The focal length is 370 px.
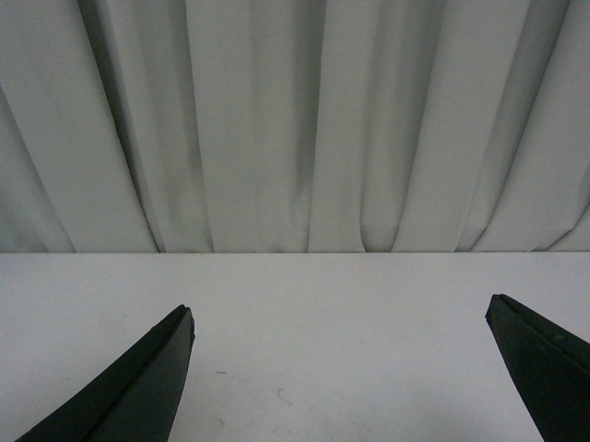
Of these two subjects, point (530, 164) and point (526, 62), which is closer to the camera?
point (526, 62)

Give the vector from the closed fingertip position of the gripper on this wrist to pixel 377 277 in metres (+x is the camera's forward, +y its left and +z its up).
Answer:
(0.418, -0.108, -0.051)

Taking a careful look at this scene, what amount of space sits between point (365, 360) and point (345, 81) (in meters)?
0.301

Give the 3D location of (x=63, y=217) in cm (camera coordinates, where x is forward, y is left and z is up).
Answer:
(52.1, 33.2, 1.1)

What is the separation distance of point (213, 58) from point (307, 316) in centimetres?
31.4

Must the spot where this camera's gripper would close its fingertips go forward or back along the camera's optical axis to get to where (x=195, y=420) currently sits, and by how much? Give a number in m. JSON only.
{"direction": "forward", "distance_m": 0.238}

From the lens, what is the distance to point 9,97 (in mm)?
413

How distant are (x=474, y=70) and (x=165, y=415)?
428mm

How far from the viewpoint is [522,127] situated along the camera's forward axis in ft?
1.450

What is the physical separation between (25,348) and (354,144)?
0.444 meters

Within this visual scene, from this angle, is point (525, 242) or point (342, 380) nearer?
point (342, 380)

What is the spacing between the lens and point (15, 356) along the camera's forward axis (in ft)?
1.322

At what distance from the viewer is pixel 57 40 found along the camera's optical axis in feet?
1.244

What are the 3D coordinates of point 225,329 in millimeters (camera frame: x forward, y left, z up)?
(437, 83, -124)

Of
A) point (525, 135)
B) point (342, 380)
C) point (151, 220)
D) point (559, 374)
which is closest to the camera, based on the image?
point (559, 374)

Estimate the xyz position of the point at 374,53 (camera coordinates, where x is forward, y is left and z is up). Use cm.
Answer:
(38.6, -8.4, 18.2)

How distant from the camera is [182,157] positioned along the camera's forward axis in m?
0.475

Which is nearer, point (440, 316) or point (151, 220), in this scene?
point (440, 316)

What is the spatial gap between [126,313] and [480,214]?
0.494 meters

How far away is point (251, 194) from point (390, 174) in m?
0.184

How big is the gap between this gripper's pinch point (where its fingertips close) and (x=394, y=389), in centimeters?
31.5

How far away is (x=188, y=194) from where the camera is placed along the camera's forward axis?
0.509 m

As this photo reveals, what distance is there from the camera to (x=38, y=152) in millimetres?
454

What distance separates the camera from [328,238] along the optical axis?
21.12 inches

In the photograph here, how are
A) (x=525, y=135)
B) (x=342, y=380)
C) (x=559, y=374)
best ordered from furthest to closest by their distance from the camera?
(x=525, y=135), (x=342, y=380), (x=559, y=374)

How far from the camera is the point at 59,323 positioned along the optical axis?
444 mm

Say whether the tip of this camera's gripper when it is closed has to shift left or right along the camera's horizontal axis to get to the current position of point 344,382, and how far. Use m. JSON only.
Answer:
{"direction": "right", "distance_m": 0.042}
